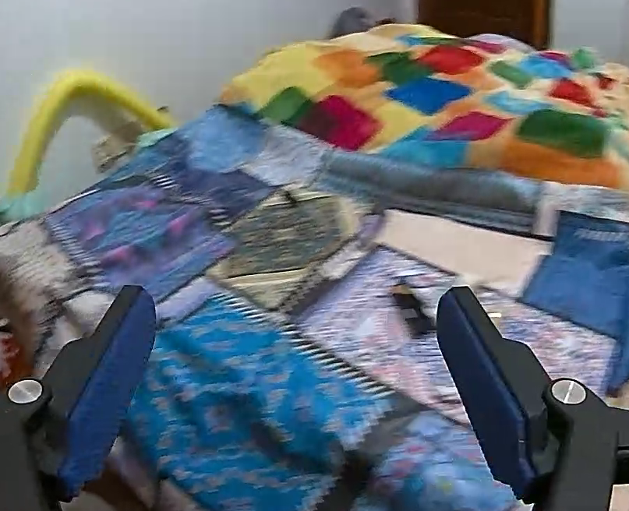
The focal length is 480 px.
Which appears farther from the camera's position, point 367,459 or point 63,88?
point 63,88

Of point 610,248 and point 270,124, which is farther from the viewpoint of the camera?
point 270,124

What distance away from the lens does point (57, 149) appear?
1.240 m

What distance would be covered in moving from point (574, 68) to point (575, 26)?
1053 millimetres

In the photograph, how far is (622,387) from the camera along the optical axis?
402mm

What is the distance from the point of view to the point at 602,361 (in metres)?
0.412

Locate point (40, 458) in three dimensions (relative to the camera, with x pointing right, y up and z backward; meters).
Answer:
(-0.045, -0.037, -0.067)

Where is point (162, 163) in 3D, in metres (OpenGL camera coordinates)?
(-0.270, 0.159, -0.812)

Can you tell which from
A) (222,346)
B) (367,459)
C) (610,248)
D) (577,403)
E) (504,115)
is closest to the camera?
(577,403)

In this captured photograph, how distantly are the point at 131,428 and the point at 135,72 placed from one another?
4.109 ft

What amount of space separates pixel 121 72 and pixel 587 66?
137.0cm

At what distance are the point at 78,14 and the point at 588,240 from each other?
4.468 feet

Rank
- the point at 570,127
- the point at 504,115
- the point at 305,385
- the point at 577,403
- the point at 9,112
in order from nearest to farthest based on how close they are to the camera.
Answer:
1. the point at 577,403
2. the point at 305,385
3. the point at 570,127
4. the point at 504,115
5. the point at 9,112

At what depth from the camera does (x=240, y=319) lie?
517mm

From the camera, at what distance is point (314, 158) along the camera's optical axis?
2.813ft

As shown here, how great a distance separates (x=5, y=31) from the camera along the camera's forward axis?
3.187 ft

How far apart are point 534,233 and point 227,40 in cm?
146.2

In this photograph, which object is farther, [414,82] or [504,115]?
[414,82]

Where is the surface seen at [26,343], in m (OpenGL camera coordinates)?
(-0.403, -0.142, -0.592)

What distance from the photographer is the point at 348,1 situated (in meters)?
2.264

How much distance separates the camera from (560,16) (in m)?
1.771

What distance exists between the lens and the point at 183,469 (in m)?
0.441

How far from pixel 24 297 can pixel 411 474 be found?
47.6 cm
